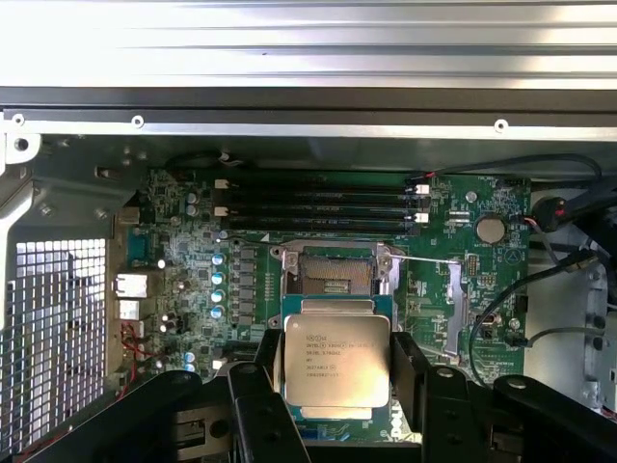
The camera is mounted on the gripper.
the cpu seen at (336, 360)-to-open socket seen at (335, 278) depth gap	0.146 m
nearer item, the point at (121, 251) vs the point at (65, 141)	the point at (65, 141)
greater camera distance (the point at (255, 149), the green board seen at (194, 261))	the green board seen at (194, 261)
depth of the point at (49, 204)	0.184 m
